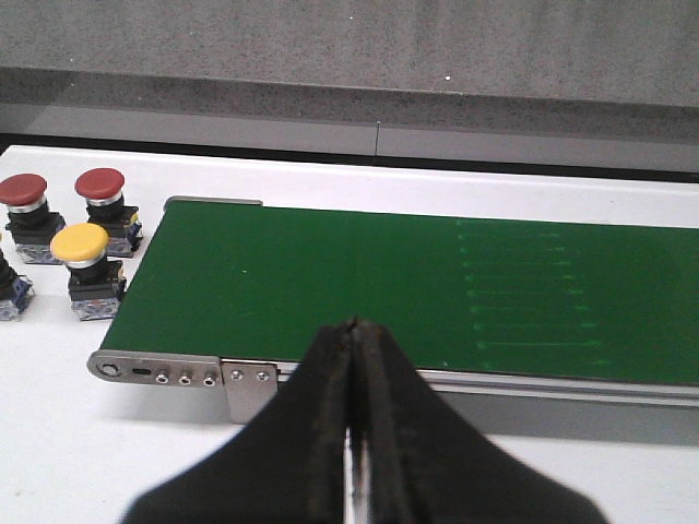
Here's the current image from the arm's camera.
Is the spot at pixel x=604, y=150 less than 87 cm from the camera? Yes
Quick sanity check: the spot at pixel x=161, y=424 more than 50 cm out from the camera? No
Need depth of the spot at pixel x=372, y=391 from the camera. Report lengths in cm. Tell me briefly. The spot at pixel x=372, y=391 sits about 9.0 cm away.
